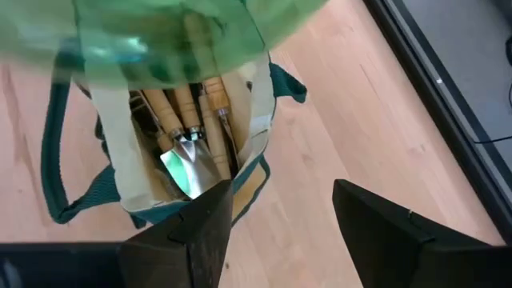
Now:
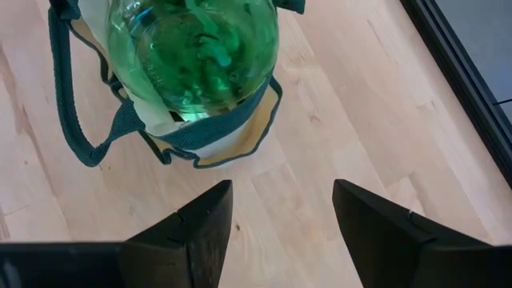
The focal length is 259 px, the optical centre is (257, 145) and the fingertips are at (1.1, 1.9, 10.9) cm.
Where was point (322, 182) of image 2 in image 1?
[312, 221]
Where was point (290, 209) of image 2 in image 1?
[280, 247]
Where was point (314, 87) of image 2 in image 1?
[308, 127]
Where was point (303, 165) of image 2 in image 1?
[295, 203]
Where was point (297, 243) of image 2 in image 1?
[285, 282]
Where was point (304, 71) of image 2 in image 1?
[298, 111]
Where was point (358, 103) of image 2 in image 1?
[350, 144]
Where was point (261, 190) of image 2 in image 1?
[252, 230]
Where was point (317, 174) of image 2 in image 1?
[308, 212]
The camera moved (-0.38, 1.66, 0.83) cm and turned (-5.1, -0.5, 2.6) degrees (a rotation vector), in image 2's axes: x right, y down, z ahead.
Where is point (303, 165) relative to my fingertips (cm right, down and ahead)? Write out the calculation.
Match in image 1: (295, 203)
Lens distortion: small, but the parallax is too slight for a reliable depth
Depth by eye ≈ 29.8 cm
Right of the camera = (x − centre x) × depth ÷ focal length = (303 − 257) × 29.8 ÷ 259 = 5.3 cm
Down from the camera = (y − centre y) × depth ÷ focal length = (165 − 145) × 29.8 ÷ 259 = 2.3 cm
Offset = (right, down, depth) − fingertips = (5.3, 2.3, 29.8) − (1.1, 1.9, 10.9) = (4.2, 0.4, 18.9) cm
Would the fingertips close on that exact spot? no
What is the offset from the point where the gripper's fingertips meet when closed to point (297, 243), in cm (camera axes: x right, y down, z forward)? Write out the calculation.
Match in image 1: (285, 282)
Lens distortion: small, but the parallax is too slight for a reliable depth
Depth by eye ≈ 27.9 cm
Right of the camera = (x − centre x) × depth ÷ focal length = (297 − 257) × 27.9 ÷ 259 = 4.3 cm
Down from the camera = (y − centre y) × depth ÷ focal length = (243 − 145) × 27.9 ÷ 259 = 10.6 cm
Offset = (right, down, depth) − fingertips = (4.3, 10.6, 27.9) − (1.1, 1.9, 10.9) = (3.2, 8.7, 17.0) cm
Would the fingertips close on that exact spot? no
